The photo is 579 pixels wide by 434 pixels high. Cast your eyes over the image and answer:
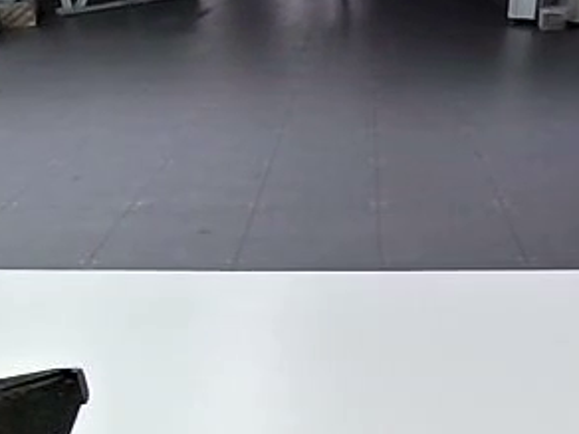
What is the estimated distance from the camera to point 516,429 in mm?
312

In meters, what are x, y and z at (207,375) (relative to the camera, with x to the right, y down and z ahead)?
(-0.053, 0.102, 0.385)

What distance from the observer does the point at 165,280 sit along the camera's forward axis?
49.9 cm

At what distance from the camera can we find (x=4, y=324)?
462 millimetres

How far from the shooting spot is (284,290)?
468 millimetres

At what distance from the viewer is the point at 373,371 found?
1.213 feet

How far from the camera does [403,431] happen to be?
320mm

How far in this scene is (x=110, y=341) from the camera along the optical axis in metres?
0.428

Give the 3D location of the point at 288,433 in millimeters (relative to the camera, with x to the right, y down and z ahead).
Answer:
(-2, 122, 329)

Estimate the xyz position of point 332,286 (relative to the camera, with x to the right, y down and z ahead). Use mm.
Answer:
(33, 54, 468)

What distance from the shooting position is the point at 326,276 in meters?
0.481

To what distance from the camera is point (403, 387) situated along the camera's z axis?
0.353 meters
